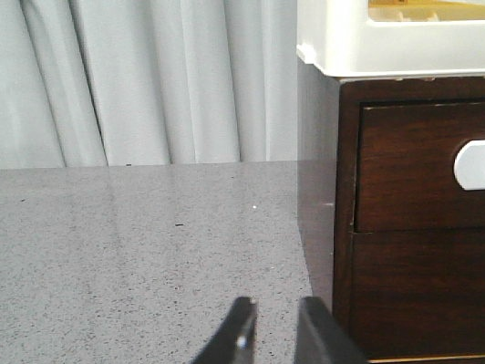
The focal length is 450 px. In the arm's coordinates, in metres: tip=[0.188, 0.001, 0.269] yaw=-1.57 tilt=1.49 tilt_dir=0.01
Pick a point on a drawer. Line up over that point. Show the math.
Drawer: pixel (459, 292)
Going straight down, the gripper lands: below the picture
Offset right in the picture ≈ 0.118 m
Offset up in the picture ≈ 0.153 m
Picture right, in the arm's axes = (cos(yaw), sin(yaw)) = (cos(-1.57), sin(-1.57)) = (0.001, -1.000)
Picture up, in the arm's axes = (-sin(yaw), cos(yaw)) = (1.000, 0.001)
Move = offset right · picture right + offset up · picture up = 0.118 · (0.001, -1.000) + 0.153 · (1.000, 0.001) = (0.153, -0.118) m
Target = tip + move = (0.188, 0.001) + (0.153, -0.118) = (0.341, -0.117) m
Length of the move = √(0.153² + (-0.118)²) = 0.193 m
Lined up before moving (within 0.02 m)? 0.193 ≥ 0.02, so no
